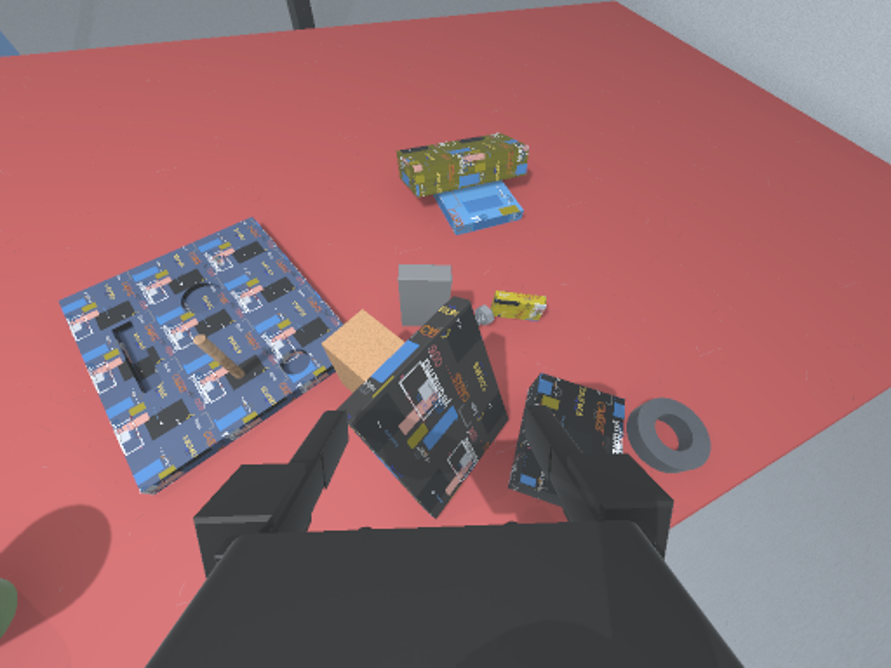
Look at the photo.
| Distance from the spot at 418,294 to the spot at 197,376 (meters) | 0.203 |
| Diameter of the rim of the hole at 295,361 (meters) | 0.025 |
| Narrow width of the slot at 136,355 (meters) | 0.016 |
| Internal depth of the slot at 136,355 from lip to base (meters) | 0.009 |
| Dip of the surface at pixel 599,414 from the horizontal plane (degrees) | 0 |
